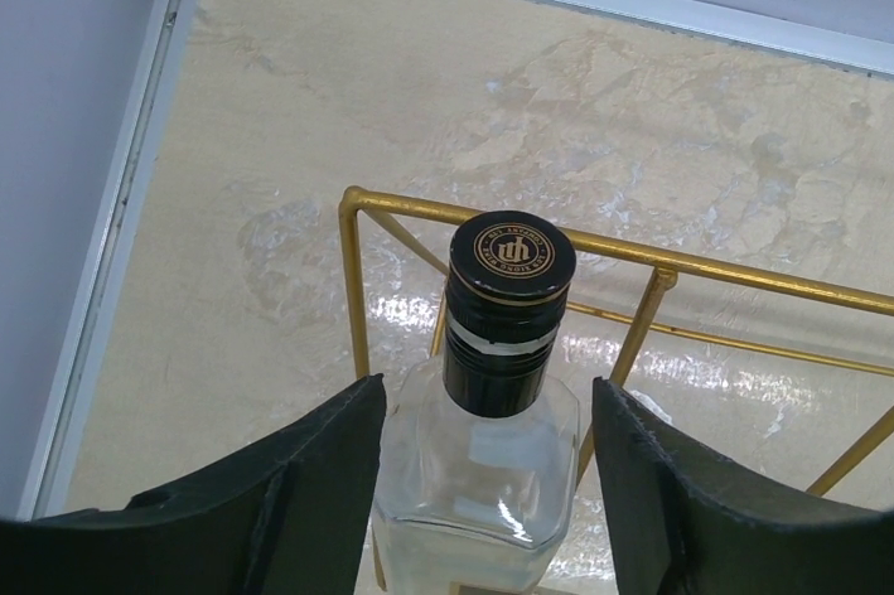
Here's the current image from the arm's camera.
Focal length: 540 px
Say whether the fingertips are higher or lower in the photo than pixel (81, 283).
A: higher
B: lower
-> B
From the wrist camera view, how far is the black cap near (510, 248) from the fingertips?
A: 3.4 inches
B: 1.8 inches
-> B
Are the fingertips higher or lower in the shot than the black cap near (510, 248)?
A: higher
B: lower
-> B
